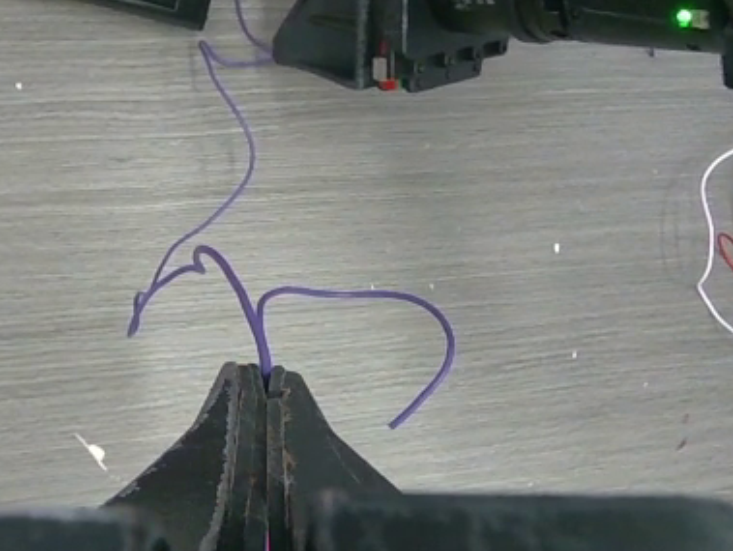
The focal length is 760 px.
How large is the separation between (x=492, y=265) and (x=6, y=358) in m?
0.26

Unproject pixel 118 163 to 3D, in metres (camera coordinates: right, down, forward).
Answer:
(-0.126, -0.057, 0.377)

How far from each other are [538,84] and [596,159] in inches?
2.21

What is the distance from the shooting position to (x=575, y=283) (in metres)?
0.45

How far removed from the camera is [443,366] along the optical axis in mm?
423

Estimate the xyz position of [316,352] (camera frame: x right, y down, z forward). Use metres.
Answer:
(-0.027, 0.041, 0.401)

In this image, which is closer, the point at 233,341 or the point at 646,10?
the point at 646,10

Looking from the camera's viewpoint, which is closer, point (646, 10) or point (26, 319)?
point (646, 10)

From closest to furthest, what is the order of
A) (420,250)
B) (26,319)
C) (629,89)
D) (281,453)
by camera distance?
1. (281,453)
2. (26,319)
3. (420,250)
4. (629,89)

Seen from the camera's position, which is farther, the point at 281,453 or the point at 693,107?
the point at 693,107

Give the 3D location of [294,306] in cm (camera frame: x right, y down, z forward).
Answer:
(-3.8, 1.6, 40.0)

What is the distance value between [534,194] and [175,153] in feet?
0.67

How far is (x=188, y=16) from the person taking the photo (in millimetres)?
364

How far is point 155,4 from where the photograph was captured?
357mm

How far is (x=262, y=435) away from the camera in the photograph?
11.2 centimetres

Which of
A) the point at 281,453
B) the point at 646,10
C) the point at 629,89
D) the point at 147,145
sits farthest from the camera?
the point at 629,89

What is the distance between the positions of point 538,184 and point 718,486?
0.690ft

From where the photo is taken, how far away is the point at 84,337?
0.36 m

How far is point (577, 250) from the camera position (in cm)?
45.5

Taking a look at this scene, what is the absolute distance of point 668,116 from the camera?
0.48 metres

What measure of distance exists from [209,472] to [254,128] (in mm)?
329

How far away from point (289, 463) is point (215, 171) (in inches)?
12.41

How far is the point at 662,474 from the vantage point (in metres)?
0.46
